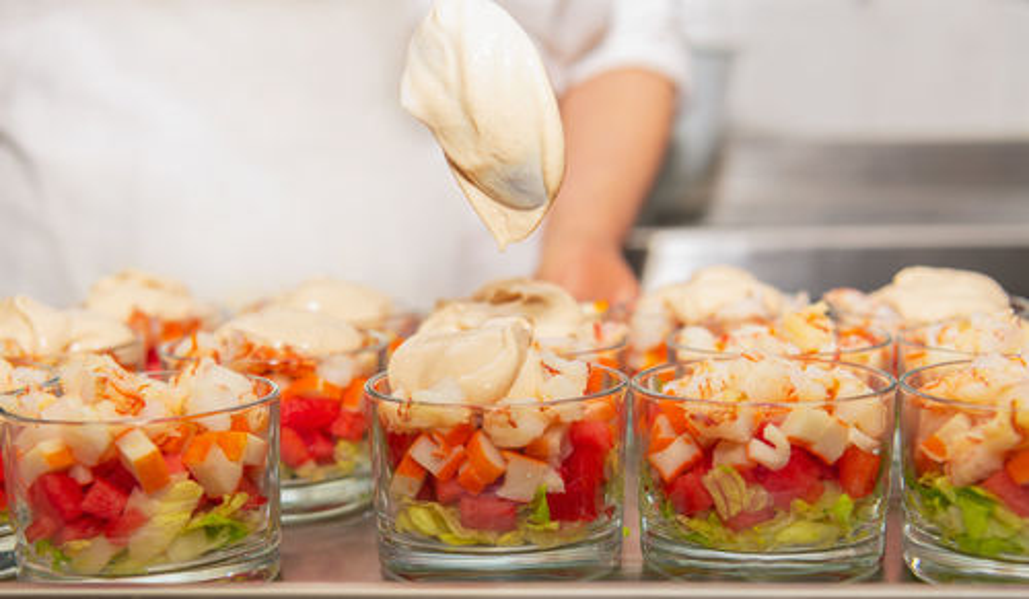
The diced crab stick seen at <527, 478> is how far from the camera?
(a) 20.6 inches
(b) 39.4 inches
(a) 20.6 inches
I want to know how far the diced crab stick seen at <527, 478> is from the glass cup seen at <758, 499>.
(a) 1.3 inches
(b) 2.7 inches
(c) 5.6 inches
(b) 2.7 inches
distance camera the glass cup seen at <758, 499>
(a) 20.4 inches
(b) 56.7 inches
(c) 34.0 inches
(a) 20.4 inches
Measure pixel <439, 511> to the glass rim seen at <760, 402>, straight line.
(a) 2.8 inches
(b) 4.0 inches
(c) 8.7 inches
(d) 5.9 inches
(b) 4.0 inches
